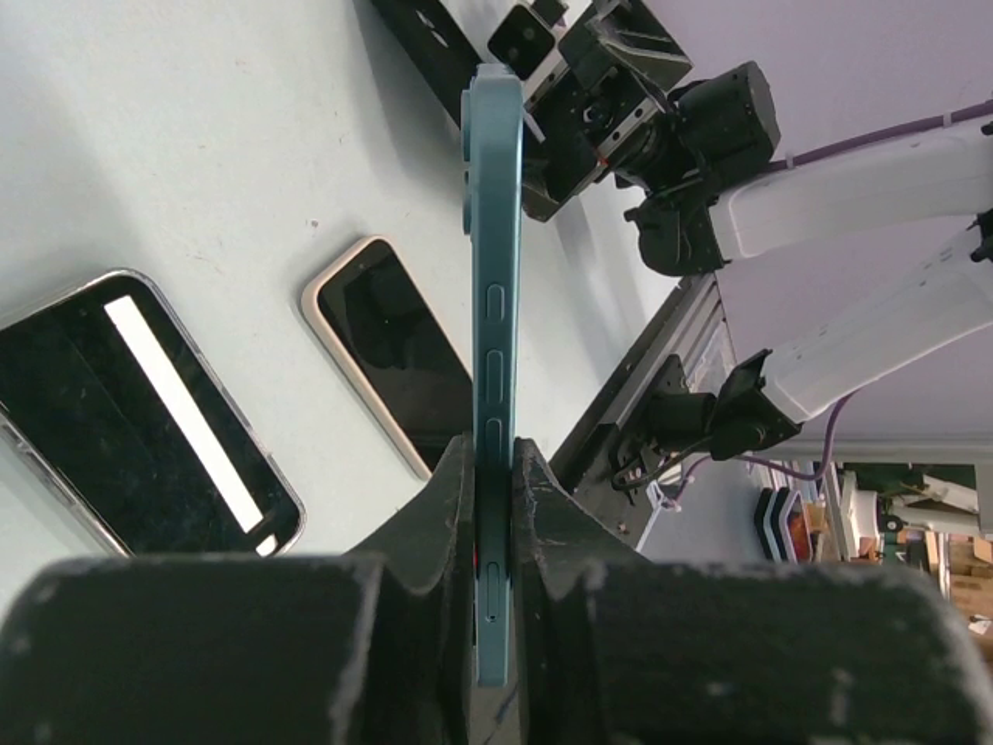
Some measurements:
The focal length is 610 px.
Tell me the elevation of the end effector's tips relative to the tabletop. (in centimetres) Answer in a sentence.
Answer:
The drop is 18.9 cm.
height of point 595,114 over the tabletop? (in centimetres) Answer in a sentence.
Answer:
Its height is 10.9 cm.
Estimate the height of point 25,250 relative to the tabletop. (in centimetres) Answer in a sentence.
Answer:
It's 0.0 cm up.
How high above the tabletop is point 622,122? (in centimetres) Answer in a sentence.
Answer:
It's 12.3 cm up.
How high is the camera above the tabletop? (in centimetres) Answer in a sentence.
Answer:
It's 28.4 cm up.
